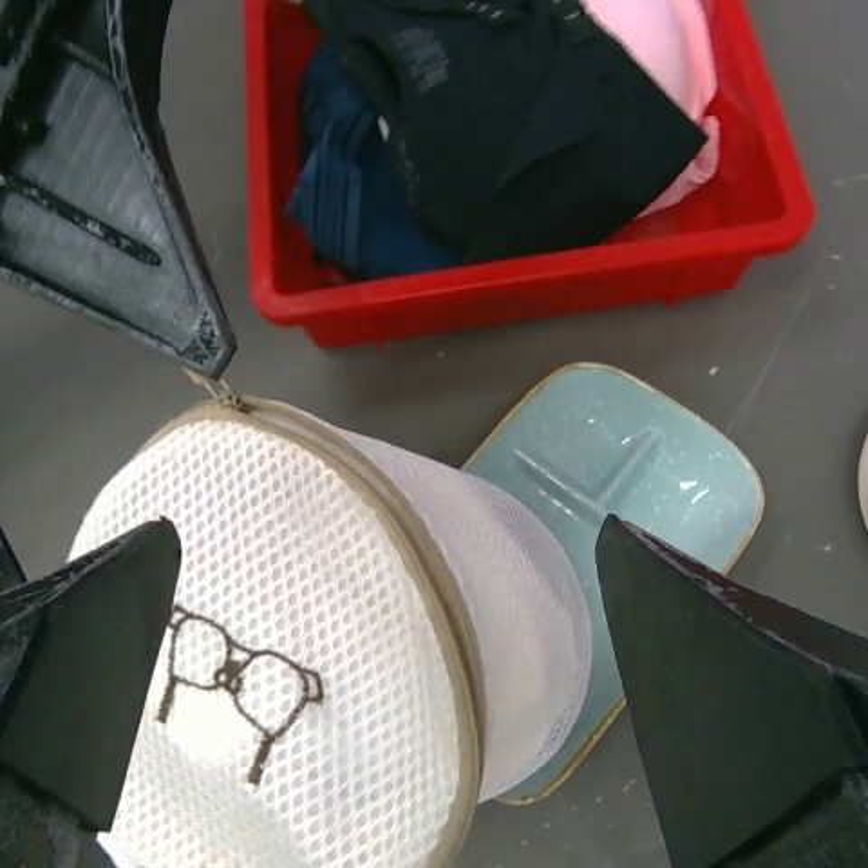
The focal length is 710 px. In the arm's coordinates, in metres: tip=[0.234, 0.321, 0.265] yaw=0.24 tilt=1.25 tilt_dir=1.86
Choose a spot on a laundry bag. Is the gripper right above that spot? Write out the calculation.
Laundry bag: pixel (375, 660)
Spot straight below the gripper: (411, 578)
Offset right in the image ≈ -0.012 m
Offset up in the image ≈ -0.021 m
Image right, in the arm's axes = (cos(yaw), sin(yaw)) = (cos(0.24), sin(0.24)) = (0.971, 0.238)
Image up, in the arm's axes = (-sin(yaw), cos(yaw)) = (-0.238, 0.971)
Move = offset right * image right + offset up * image up = -0.012 * (0.971, 0.238) + (-0.021) * (-0.238, 0.971) = (-0.007, -0.023) m
New position = tip + move = (0.234, 0.321) + (-0.007, -0.023) = (0.227, 0.298) m
Length of the move = sqrt((-0.007)^2 + (-0.023)^2) = 0.024 m
Lined up (within 0.02 m)? 0.024 >= 0.02, so no
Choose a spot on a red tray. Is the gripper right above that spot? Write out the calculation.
Red tray: pixel (691, 248)
Spot straight below the gripper: (411, 578)
Offset right in the image ≈ 0.129 m
Offset up in the image ≈ 0.182 m
Image right, in the arm's axes = (cos(yaw), sin(yaw)) = (cos(0.24), sin(0.24)) = (0.971, 0.238)
Image up, in the arm's axes = (-sin(yaw), cos(yaw)) = (-0.238, 0.971)
Move = offset right * image right + offset up * image up = 0.129 * (0.971, 0.238) + 0.182 * (-0.238, 0.971) = (0.082, 0.207) m
New position = tip + move = (0.234, 0.321) + (0.082, 0.207) = (0.316, 0.528) m
Length of the move = sqrt(0.082^2 + 0.207^2) = 0.223 m
Lined up (within 0.02 m)? 0.223 >= 0.02, so no
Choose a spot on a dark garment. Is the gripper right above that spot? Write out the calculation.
Dark garment: pixel (536, 140)
Spot straight below the gripper: (411, 578)
Offset right in the image ≈ 0.053 m
Offset up in the image ≈ 0.225 m
Image right, in the arm's axes = (cos(yaw), sin(yaw)) = (cos(0.24), sin(0.24)) = (0.971, 0.238)
Image up, in the arm's axes = (-sin(yaw), cos(yaw)) = (-0.238, 0.971)
Move = offset right * image right + offset up * image up = 0.053 * (0.971, 0.238) + 0.225 * (-0.238, 0.971) = (-0.002, 0.231) m
New position = tip + move = (0.234, 0.321) + (-0.002, 0.231) = (0.232, 0.552) m
Length of the move = sqrt((-0.002)^2 + 0.231^2) = 0.231 m
Lined up (within 0.02 m)? 0.231 >= 0.02, so no
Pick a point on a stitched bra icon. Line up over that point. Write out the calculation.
Stitched bra icon: pixel (210, 660)
Spot straight below the gripper: (411, 578)
Offset right in the image ≈ -0.065 m
Offset up in the image ≈ -0.019 m
Image right, in the arm's axes = (cos(yaw), sin(yaw)) = (cos(0.24), sin(0.24)) = (0.971, 0.238)
Image up, in the arm's axes = (-sin(yaw), cos(yaw)) = (-0.238, 0.971)
Move = offset right * image right + offset up * image up = -0.065 * (0.971, 0.238) + (-0.019) * (-0.238, 0.971) = (-0.059, -0.034) m
New position = tip + move = (0.234, 0.321) + (-0.059, -0.034) = (0.175, 0.287) m
Length of the move = sqrt((-0.059)^2 + (-0.034)^2) = 0.068 m
Already lined up (within 0.02 m)? 0.068 >= 0.02, so no
